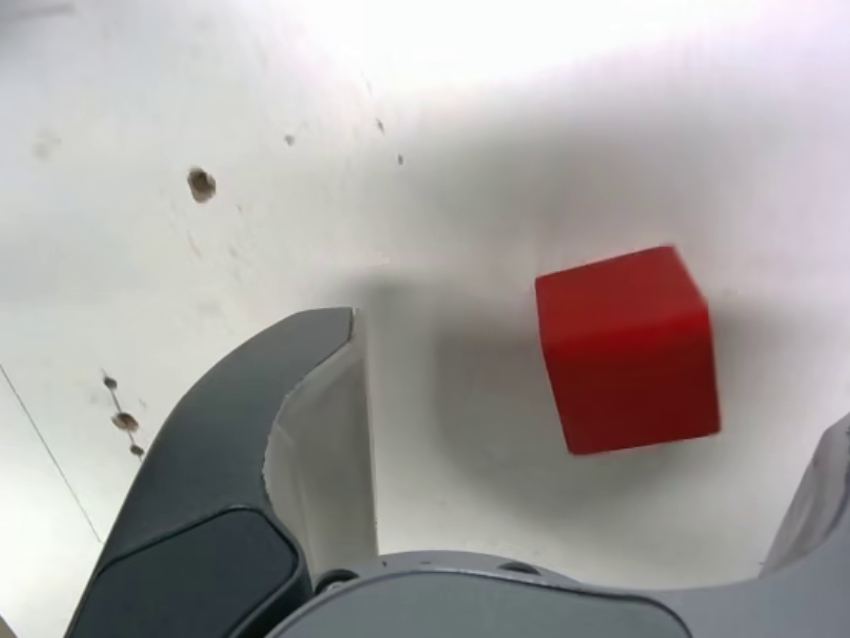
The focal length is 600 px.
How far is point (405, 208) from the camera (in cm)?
18.4
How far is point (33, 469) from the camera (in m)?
0.291
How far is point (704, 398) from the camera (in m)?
0.157
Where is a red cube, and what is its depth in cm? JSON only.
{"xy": [629, 349], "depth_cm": 15.2}
